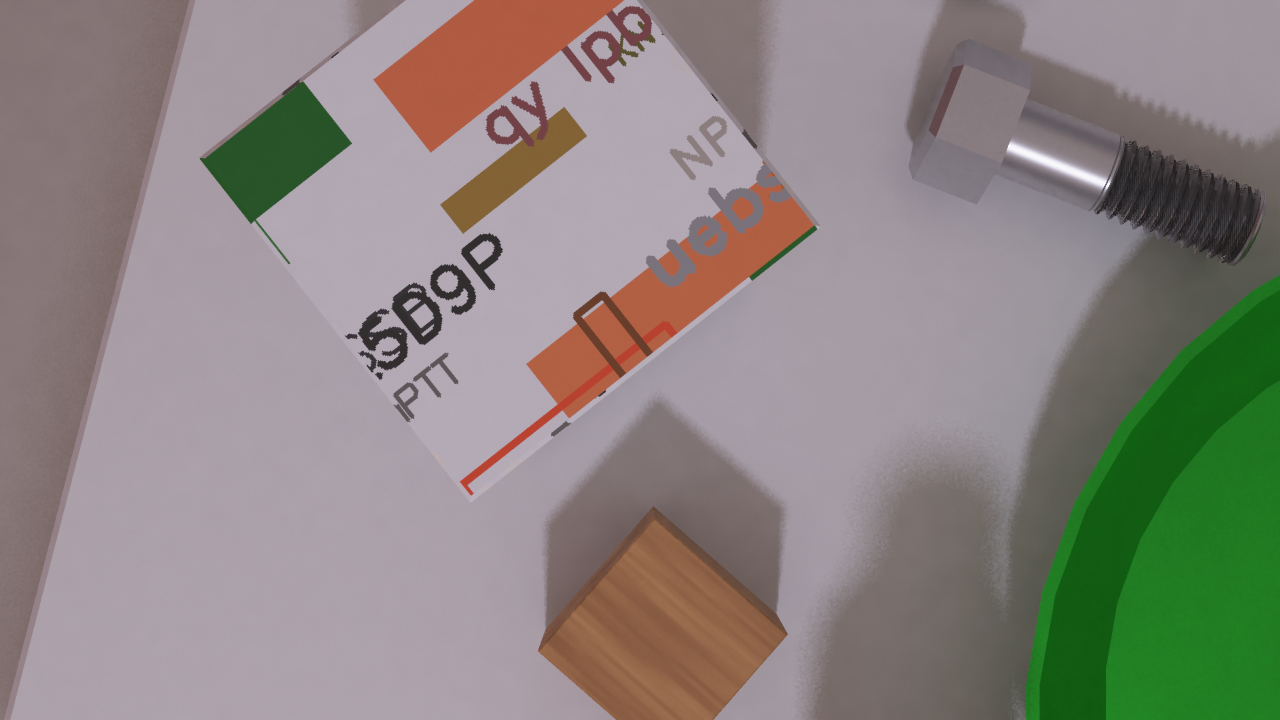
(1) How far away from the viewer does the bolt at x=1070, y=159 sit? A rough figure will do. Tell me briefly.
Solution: Looks like 491 millimetres.
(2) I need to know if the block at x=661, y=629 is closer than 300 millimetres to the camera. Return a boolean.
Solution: false
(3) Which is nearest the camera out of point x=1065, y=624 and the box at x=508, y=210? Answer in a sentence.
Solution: I'd say the box at x=508, y=210.
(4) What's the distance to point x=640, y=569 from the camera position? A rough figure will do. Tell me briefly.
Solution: Approximately 476 millimetres.
